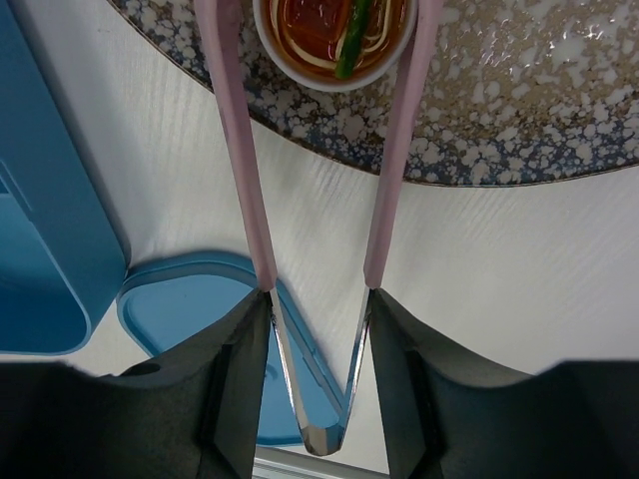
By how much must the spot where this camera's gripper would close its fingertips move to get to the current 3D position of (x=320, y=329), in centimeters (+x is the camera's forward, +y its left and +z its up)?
(7.9, 0.0, -3.1)

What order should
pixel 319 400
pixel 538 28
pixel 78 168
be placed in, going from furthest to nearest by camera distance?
pixel 319 400
pixel 78 168
pixel 538 28

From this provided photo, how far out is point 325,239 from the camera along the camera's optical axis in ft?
0.609

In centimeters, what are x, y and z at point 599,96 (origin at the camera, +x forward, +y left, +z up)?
(12.5, -9.0, 4.8)

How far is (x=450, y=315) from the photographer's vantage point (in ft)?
0.696

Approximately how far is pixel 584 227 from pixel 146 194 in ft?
0.645

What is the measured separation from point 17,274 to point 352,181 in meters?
0.190

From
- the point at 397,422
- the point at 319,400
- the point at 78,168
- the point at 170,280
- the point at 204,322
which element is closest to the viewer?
the point at 397,422

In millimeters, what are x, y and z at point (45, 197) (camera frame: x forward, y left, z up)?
(142, 102, 17)

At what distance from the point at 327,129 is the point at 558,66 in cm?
7.6

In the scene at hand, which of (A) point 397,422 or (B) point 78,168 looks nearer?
(A) point 397,422

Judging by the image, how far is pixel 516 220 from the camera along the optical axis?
0.560ft

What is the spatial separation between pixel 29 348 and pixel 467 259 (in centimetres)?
21.8

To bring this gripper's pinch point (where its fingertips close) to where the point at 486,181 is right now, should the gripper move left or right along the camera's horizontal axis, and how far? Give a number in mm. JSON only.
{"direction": "right", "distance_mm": 59}

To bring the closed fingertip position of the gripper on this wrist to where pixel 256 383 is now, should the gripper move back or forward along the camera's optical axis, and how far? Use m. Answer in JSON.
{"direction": "back", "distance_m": 0.034}

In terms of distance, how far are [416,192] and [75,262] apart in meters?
0.144

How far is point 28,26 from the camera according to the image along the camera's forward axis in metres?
0.137

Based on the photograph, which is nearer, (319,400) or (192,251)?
(192,251)

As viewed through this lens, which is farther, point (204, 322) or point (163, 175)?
point (204, 322)

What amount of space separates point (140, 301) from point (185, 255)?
41mm

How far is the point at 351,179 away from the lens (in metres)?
0.165

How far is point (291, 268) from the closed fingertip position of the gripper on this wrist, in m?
0.053

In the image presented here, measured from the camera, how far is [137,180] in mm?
174

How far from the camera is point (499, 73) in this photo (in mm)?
126

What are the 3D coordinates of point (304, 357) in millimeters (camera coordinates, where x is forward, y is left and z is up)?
(230, 11, -67)

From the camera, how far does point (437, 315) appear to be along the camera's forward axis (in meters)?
0.213

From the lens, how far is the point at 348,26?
0.357 ft
